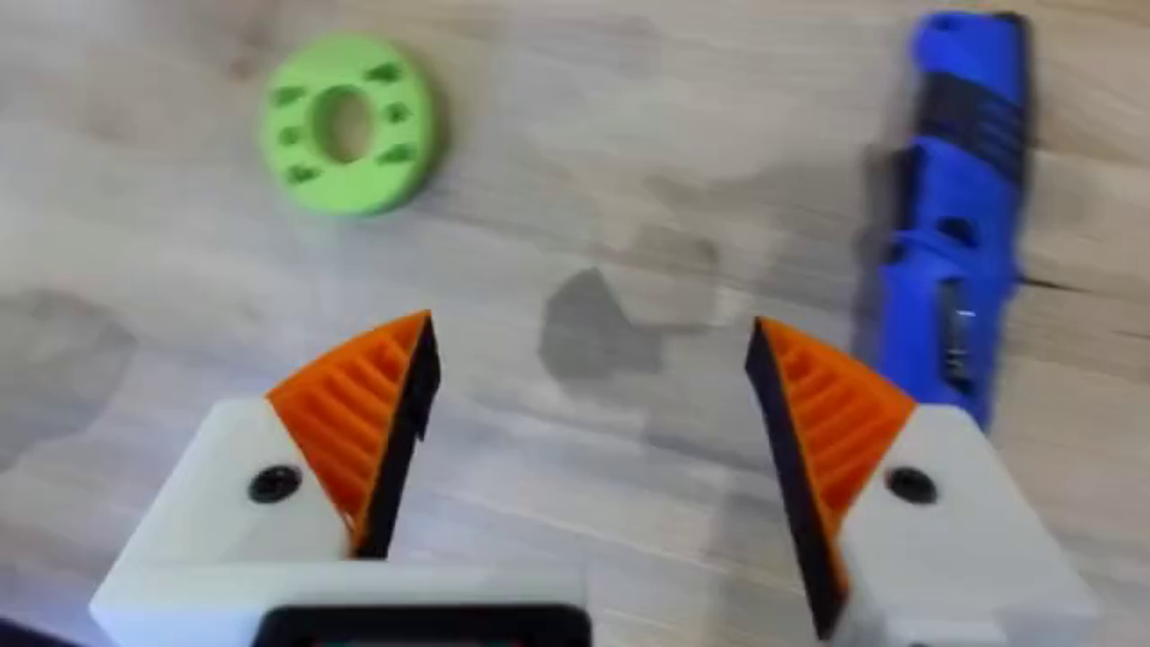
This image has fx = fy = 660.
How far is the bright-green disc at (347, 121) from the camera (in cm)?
34.1
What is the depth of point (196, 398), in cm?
38.6
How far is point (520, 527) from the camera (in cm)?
36.0
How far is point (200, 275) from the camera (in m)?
0.379
